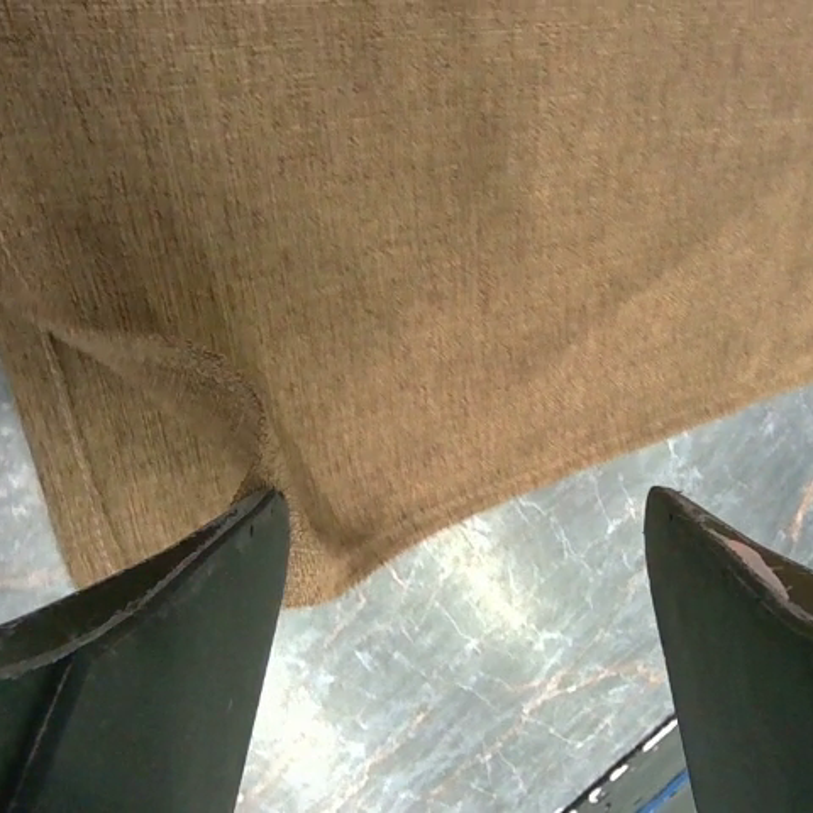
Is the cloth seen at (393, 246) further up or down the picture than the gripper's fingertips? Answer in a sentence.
The cloth seen at (393, 246) is further up in the picture.

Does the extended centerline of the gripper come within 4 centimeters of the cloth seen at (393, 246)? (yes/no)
yes

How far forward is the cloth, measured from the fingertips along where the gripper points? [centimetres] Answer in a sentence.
Along the tool axis, the cloth sits beyond the tool tip by 6.6 centimeters.

